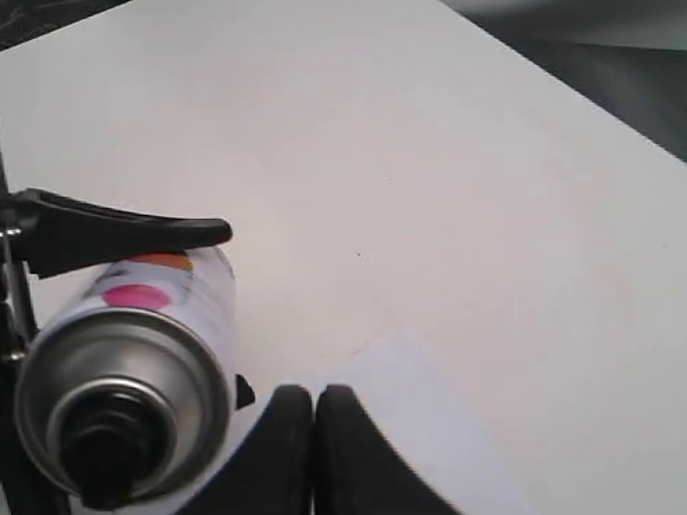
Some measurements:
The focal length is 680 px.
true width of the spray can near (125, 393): 6.0 centimeters
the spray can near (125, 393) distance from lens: 18.1 centimeters
